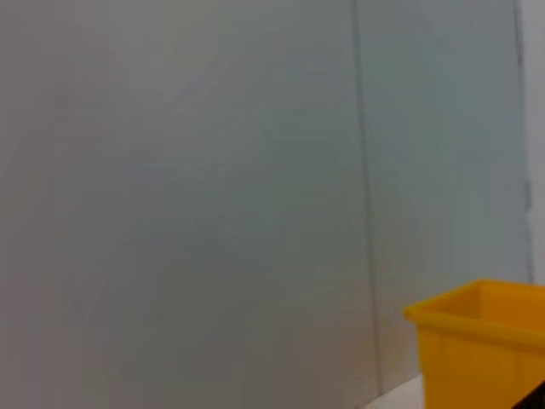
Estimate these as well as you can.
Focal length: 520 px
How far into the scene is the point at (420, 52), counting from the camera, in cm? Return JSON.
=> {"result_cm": 60.8}
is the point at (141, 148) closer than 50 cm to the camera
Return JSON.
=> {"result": true}
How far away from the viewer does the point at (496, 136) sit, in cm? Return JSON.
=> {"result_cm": 74.6}
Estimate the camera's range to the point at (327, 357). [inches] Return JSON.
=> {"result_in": 19.8}
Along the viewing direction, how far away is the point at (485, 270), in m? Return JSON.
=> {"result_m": 0.726}
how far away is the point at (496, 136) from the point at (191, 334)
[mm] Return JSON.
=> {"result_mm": 557}
